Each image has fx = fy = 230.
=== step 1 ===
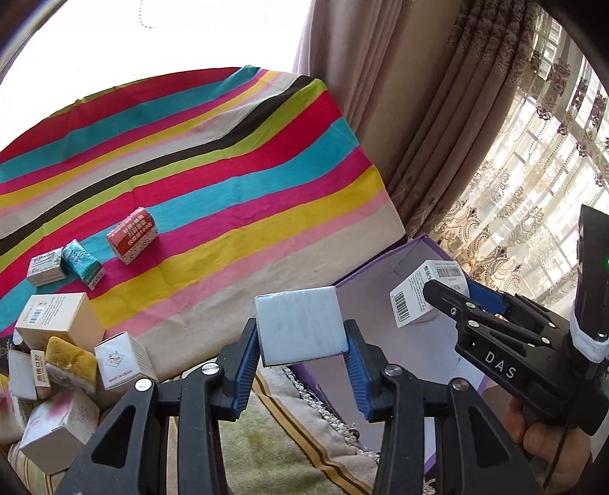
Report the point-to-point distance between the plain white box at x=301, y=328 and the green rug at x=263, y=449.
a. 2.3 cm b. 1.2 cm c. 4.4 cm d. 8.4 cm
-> d. 8.4 cm
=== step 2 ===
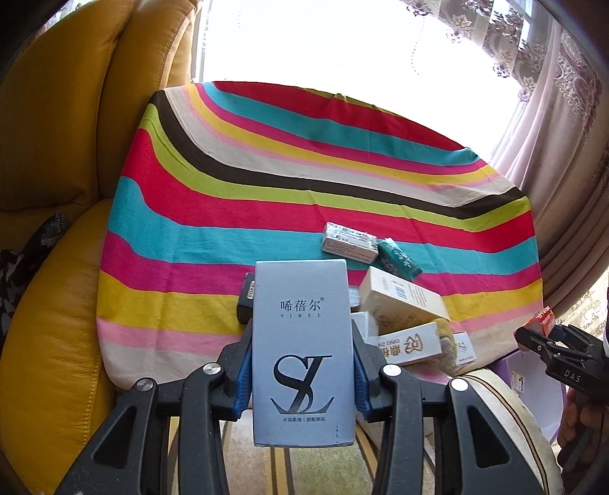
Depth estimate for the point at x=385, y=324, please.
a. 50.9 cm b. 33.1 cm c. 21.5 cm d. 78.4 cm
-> c. 21.5 cm
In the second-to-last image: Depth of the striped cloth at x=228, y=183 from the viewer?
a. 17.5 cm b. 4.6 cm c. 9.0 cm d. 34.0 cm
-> d. 34.0 cm
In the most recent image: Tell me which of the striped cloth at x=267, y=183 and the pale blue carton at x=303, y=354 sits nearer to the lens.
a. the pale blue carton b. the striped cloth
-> a. the pale blue carton
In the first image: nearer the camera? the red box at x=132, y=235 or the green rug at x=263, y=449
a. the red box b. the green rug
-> b. the green rug
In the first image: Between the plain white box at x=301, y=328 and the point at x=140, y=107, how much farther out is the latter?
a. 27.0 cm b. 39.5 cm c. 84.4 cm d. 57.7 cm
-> a. 27.0 cm
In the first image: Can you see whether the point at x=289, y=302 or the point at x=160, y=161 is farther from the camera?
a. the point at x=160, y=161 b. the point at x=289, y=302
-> a. the point at x=160, y=161
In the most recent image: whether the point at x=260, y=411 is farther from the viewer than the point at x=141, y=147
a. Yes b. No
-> b. No
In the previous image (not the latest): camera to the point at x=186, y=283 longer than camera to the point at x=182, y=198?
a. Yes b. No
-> b. No
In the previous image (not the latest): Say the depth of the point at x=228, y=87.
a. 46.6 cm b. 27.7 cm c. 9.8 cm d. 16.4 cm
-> a. 46.6 cm
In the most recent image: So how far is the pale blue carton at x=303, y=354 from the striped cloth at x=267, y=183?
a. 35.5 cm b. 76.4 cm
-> a. 35.5 cm
